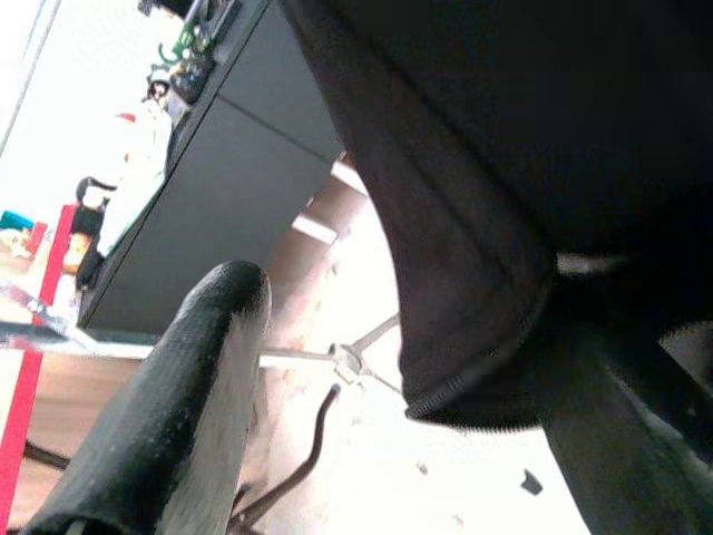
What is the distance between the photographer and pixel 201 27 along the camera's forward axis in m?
1.037

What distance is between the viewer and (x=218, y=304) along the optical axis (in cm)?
7.6

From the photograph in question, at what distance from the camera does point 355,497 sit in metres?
1.017

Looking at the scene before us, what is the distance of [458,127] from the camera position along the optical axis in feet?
0.274

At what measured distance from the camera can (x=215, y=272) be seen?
9.3 centimetres

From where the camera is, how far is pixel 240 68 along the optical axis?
0.907m

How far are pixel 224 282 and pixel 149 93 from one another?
134.7 centimetres

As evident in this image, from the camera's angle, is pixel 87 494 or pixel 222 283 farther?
pixel 222 283

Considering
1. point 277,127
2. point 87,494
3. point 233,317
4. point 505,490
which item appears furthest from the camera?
point 277,127

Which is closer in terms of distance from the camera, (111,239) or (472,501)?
(472,501)

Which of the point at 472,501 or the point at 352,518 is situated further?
the point at 352,518

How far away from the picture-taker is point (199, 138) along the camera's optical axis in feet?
3.150

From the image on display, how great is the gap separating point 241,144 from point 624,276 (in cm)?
100.1

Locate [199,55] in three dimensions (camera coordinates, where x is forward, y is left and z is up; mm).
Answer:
(994, 353, 475)

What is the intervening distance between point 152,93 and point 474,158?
4.419 ft

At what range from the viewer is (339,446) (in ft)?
3.645

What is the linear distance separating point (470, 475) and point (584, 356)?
2.891 ft

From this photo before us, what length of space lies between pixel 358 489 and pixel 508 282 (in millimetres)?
1068

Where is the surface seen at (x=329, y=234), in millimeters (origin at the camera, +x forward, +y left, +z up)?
(1345, 90, 104)

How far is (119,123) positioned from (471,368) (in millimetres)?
1373

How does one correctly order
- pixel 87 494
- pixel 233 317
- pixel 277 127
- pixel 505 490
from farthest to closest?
1. pixel 277 127
2. pixel 505 490
3. pixel 233 317
4. pixel 87 494

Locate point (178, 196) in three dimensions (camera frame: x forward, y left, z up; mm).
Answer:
(1019, 408, 165)

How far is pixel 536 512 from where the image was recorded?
2.467 feet
